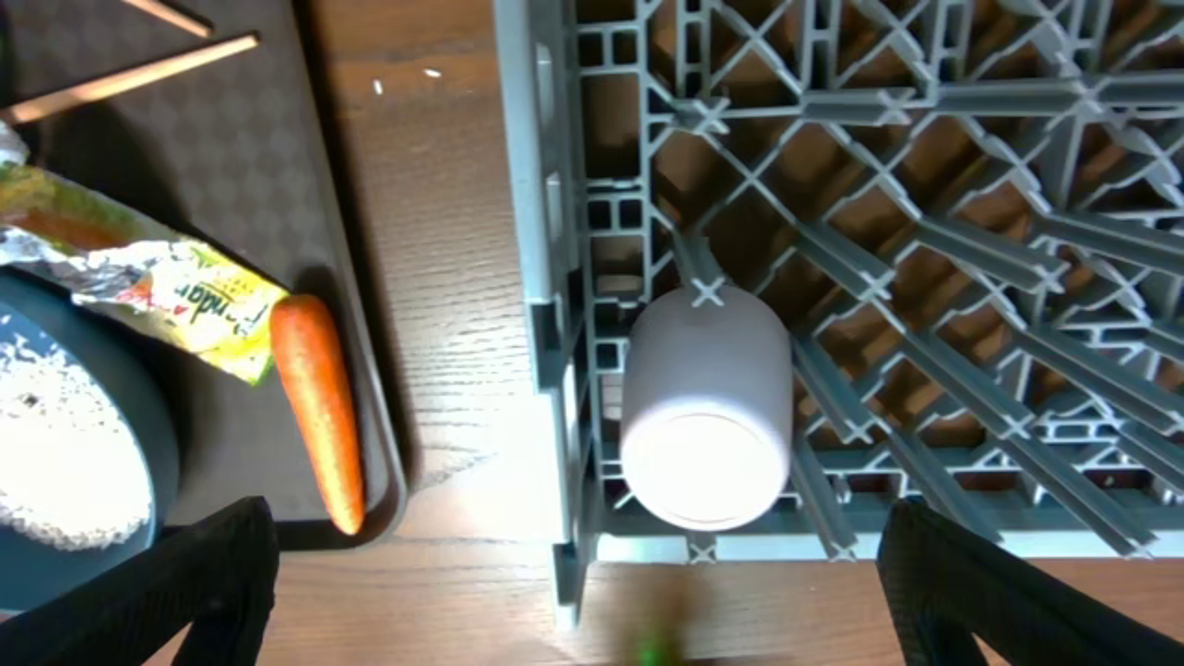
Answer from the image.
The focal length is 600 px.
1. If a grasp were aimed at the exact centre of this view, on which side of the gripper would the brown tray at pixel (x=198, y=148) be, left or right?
left
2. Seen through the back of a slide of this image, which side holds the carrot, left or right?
right
